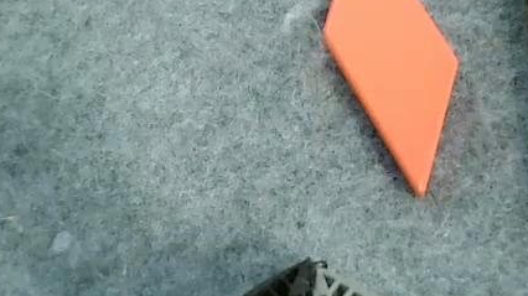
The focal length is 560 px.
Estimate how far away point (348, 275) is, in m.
0.14
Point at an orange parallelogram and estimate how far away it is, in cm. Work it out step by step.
Location: (398, 63)
Endpoints: (349, 81), (438, 28)
Size in the image = √((438 − 349)² + (81 − 28)²) = 104 px
Physical size ≈ 2.5 cm
Depth = focal length × physical size / size in the image = 560 × 2.5 / 104 = 13.5 cm
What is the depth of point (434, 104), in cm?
13.3
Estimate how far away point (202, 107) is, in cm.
15.2
